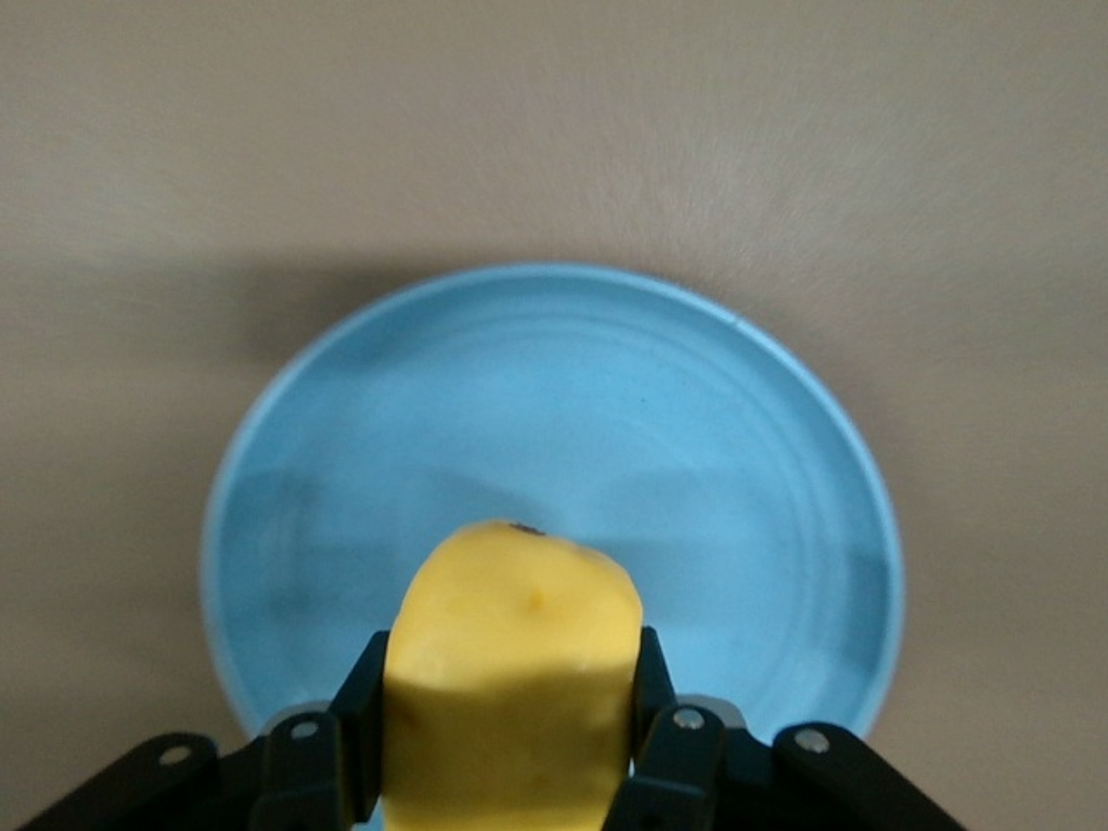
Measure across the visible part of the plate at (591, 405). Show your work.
True size ≈ 19.0 cm
Edges: (211, 495), (888, 505)
Size in the image = √((888 − 211)² + (505 − 495)²) = 677 px
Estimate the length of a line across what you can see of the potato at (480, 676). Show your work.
True size ≈ 5.0 cm
Edges: (385, 674), (632, 680)
Size in the image = √((632 − 385)² + (680 − 674)²) = 247 px
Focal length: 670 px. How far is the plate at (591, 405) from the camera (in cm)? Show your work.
Distance from the camera = focal length × true size ÷ size in the image = 670 × 19.0 ÷ 677 = 18.8 cm
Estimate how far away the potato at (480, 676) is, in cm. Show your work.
Distance from the camera = focal length × true size ÷ size in the image = 670 × 5.0 ÷ 247 = 13.6 cm
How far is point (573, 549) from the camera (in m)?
0.156
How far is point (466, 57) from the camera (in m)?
0.180
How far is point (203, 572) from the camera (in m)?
0.220
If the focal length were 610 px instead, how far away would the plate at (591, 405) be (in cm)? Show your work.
Distance from the camera = focal length × true size ÷ size in the image = 610 × 19.0 ÷ 677 = 17.1 cm
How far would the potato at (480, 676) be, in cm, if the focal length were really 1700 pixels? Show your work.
Distance from the camera = focal length × true size ÷ size in the image = 1700 × 5.0 ÷ 247 = 34.4 cm
